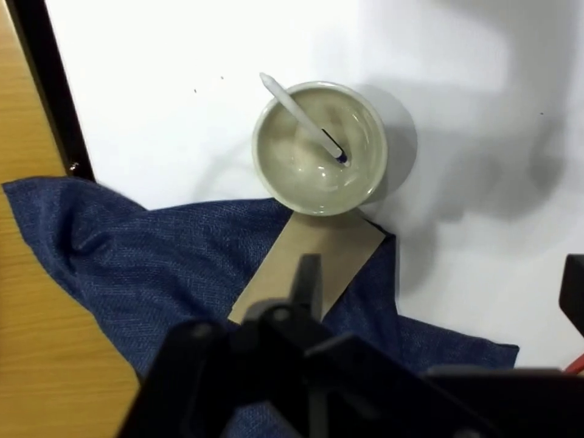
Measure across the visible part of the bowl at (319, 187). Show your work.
Actual size ≈ 13.2 cm
Opposite edges: (252, 148), (387, 148)
Apparent size = 387 - 252 = 135 px
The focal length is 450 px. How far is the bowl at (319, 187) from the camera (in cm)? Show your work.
Depth = focal length · actual size / apparent size = 450 · 13.2 / 135 = 44.0 cm
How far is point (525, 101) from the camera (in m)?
0.47
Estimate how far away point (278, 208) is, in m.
0.50
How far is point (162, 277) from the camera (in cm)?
50.5
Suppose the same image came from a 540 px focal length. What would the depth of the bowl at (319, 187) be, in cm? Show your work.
Depth = focal length · actual size / apparent size = 540 · 13.2 / 135 = 52.8 cm
